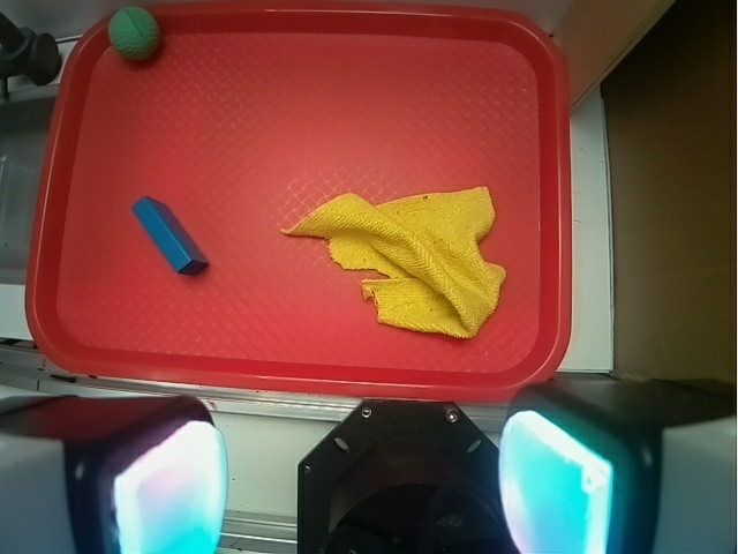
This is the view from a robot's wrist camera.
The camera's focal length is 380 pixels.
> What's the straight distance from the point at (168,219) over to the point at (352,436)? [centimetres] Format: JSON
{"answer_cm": 20.4}
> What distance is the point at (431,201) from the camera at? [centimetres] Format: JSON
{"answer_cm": 28.5}
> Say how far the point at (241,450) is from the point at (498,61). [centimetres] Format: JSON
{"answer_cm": 37.0}
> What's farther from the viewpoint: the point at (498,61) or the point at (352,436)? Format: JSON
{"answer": "point at (498,61)"}
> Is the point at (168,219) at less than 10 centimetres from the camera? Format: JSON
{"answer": false}
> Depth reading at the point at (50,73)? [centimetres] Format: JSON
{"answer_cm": 31.4}
